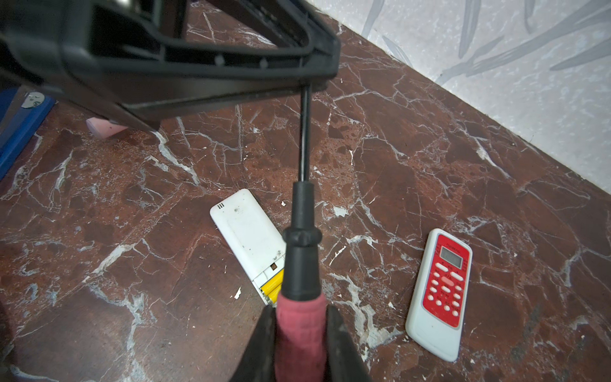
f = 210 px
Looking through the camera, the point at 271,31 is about 8.4 cm away.
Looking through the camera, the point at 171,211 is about 26.5 cm away.
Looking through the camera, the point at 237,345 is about 21.5 cm away.
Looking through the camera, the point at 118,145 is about 29.5 cm away.
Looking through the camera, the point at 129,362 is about 19.9 cm away.
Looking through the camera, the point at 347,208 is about 29.8 cm away.
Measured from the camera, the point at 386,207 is 30.6 cm away.
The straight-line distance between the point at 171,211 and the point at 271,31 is 24.5 cm.
